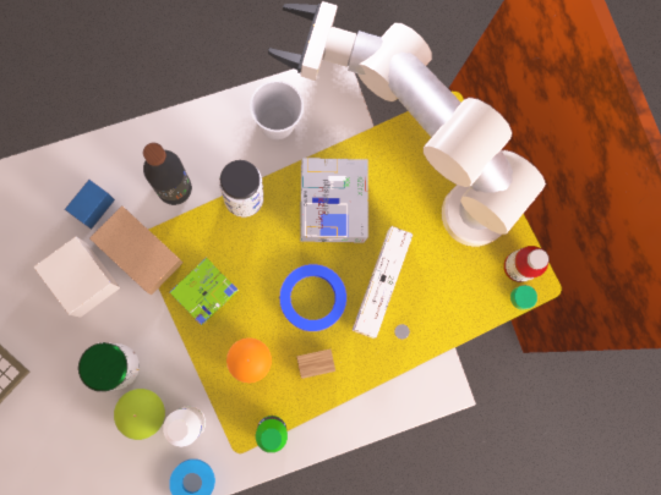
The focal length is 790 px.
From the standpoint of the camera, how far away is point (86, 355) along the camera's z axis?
1186mm

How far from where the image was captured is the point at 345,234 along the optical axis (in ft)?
4.23

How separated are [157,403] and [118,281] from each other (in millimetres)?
220

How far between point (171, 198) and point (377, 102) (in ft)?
3.11

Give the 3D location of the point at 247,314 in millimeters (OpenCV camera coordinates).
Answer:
(-138, 113, 1318)

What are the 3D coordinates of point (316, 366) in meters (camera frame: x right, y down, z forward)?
(-0.023, 0.194, 1.288)

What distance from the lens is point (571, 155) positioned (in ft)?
4.55

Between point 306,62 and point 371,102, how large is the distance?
85.2 cm

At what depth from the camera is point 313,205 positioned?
1292 mm

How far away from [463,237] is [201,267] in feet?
1.45

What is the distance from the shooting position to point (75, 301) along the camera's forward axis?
122.8cm

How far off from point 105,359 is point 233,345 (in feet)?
0.66

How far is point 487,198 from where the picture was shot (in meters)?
1.15

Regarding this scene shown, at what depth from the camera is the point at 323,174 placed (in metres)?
1.30

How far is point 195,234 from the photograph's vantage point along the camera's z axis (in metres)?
1.33

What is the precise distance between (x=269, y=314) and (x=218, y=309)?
0.09 metres

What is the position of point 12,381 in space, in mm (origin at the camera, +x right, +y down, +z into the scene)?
(-510, 216, 1265)

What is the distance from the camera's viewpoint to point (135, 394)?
1.23 meters
